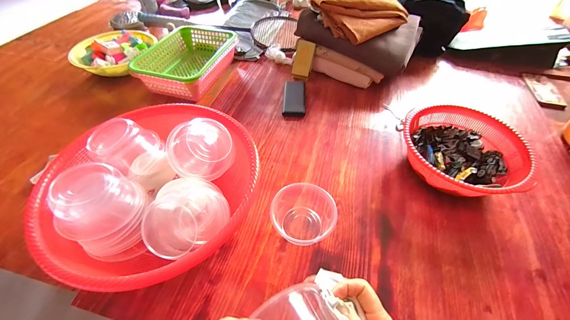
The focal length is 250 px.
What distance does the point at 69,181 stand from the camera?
359 millimetres

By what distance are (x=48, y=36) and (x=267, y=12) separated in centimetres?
89.2

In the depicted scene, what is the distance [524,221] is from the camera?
1.587 feet

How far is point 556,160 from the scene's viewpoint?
0.578 m

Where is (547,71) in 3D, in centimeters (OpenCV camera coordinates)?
(87.2, -29.3, 82.7)

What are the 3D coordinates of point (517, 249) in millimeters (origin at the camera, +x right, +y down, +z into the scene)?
(420, 162, 450)

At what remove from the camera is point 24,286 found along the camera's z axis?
870 mm

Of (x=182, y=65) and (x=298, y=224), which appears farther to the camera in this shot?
(x=182, y=65)

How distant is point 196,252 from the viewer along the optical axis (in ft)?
1.087

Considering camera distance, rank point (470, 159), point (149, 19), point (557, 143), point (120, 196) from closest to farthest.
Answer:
point (120, 196) < point (470, 159) < point (557, 143) < point (149, 19)

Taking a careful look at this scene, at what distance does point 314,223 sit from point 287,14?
3.229 feet

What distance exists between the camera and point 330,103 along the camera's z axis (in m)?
0.718

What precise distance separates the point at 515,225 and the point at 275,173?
48.2 centimetres

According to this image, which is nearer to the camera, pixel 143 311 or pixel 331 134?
pixel 143 311

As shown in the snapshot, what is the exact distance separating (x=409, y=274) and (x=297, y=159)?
1.026ft

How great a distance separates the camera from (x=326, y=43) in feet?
2.401

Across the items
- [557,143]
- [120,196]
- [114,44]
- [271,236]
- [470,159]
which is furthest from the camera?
[114,44]

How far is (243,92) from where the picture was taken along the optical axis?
75.9 centimetres

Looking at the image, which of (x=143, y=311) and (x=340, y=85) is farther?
(x=340, y=85)

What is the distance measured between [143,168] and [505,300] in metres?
0.652

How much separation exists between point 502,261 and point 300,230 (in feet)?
1.174

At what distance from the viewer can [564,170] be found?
56.0 centimetres

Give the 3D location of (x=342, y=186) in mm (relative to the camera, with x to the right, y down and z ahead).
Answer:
(124, 58, 537)
